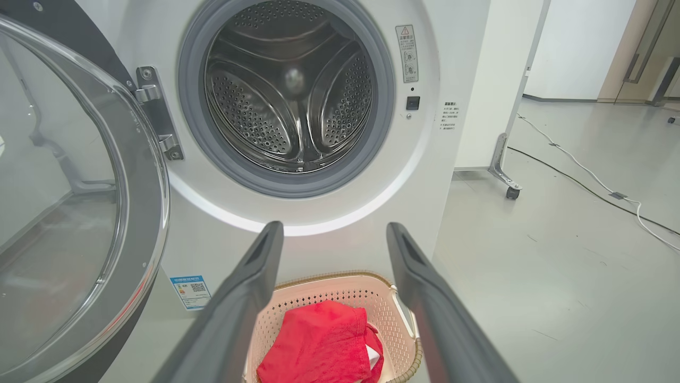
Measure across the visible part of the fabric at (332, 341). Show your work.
True span ≈ 18.2 cm
Edge pixels: (274, 341), (379, 341)
Span in pixels = 379 - 274 = 105 px
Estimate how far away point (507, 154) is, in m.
1.412
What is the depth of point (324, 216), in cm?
49.3
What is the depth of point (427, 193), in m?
0.478
